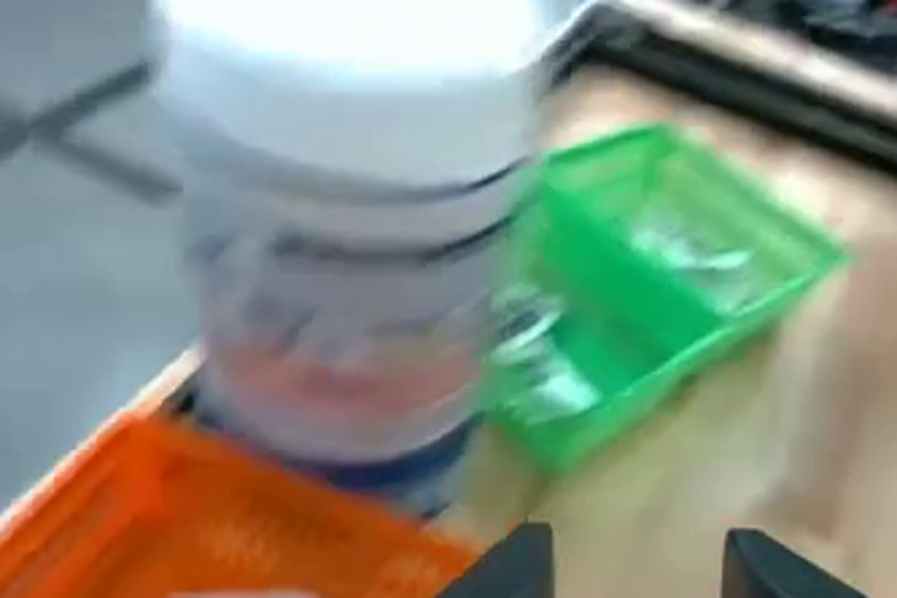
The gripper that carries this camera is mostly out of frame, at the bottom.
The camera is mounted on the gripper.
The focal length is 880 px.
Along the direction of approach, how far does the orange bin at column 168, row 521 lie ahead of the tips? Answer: 21.1 centimetres
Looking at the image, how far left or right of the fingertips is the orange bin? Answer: left by 17.1 centimetres
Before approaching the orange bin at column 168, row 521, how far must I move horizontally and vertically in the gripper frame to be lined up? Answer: left by 17.1 centimetres, down by 9.6 centimetres
